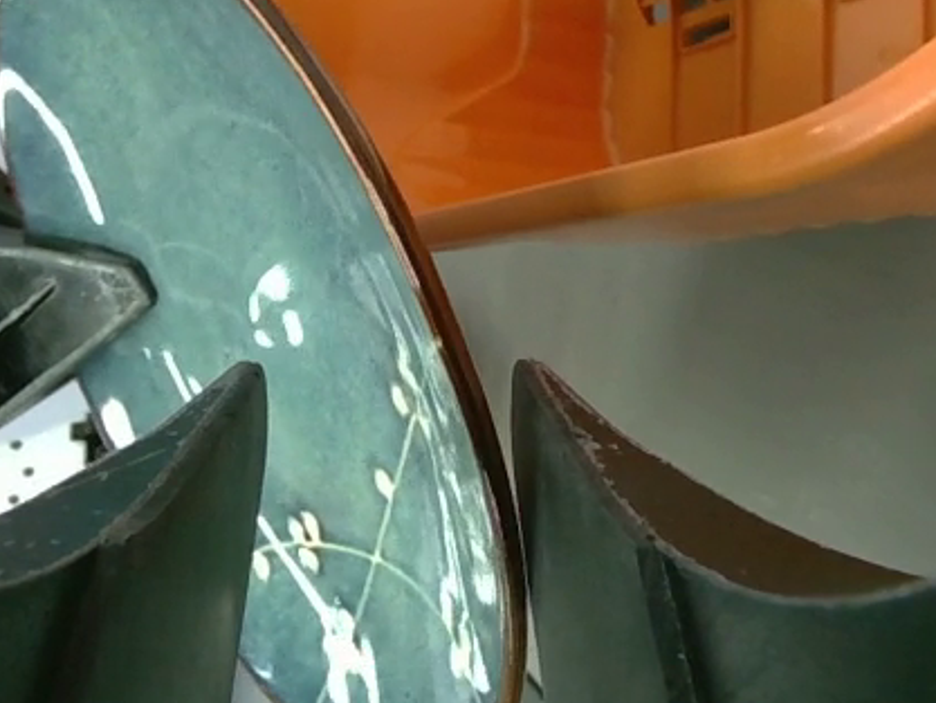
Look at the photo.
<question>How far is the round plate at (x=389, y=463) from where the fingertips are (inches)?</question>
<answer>Approx. 1.0 inches.</answer>
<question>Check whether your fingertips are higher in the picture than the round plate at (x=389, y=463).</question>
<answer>Yes.</answer>
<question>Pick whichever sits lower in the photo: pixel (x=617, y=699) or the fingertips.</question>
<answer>Pixel (x=617, y=699).</answer>
